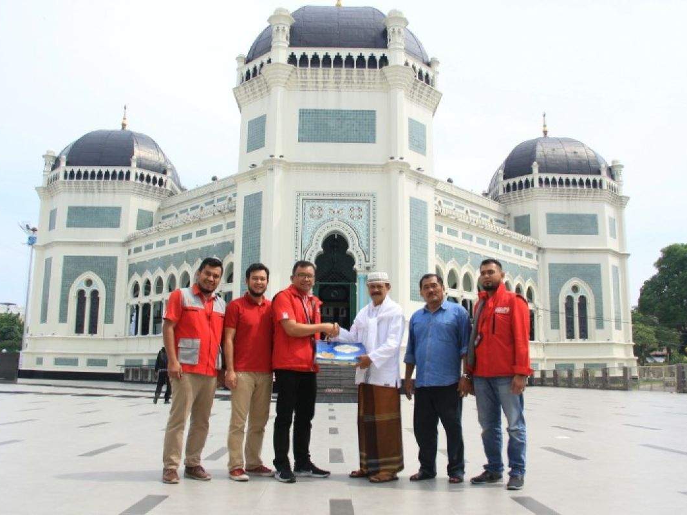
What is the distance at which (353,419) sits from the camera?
11944 millimetres

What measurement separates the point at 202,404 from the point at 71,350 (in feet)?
100

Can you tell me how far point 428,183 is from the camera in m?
24.8

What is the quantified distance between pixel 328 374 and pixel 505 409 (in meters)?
14.1

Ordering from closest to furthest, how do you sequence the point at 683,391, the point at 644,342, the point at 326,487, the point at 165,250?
the point at 326,487
the point at 683,391
the point at 165,250
the point at 644,342

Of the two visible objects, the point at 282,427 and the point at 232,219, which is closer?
the point at 282,427

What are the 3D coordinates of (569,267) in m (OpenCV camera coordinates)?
(12.77, 0.56, 35.47)

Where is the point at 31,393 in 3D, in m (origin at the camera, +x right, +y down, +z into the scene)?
(-9.88, 4.30, 19.98)

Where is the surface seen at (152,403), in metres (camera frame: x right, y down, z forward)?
(-4.77, 3.66, 15.72)

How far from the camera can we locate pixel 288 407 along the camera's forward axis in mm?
5643

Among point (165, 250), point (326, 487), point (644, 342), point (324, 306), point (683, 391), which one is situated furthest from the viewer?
point (644, 342)

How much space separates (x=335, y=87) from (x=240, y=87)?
407 centimetres

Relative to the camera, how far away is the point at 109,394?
19784 millimetres

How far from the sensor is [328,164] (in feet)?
77.0

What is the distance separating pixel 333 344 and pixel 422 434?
1144 mm

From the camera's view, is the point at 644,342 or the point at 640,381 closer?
the point at 640,381

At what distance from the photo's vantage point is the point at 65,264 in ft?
112

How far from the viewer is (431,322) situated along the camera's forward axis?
19.4 feet

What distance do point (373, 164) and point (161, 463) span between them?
18.5 m

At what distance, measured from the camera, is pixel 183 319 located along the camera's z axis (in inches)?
221

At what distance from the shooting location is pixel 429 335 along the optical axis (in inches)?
231

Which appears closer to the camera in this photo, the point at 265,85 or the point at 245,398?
the point at 245,398

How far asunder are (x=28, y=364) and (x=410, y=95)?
2439cm
